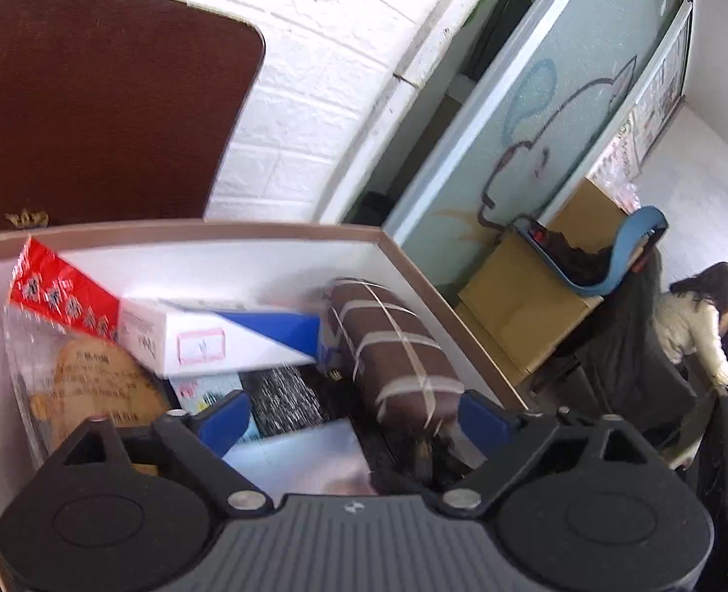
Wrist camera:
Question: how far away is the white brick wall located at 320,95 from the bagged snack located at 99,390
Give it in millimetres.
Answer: About 398 millimetres.

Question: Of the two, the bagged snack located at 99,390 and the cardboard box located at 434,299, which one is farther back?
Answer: It's the cardboard box.

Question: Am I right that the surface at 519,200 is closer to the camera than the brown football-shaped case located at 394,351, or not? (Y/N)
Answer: N.

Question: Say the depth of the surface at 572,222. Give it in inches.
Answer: I'd estimate 43.2 inches.

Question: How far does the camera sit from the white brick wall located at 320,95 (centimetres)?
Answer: That's 39.7 centimetres.

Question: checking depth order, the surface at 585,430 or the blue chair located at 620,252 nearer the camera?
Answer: The surface at 585,430.

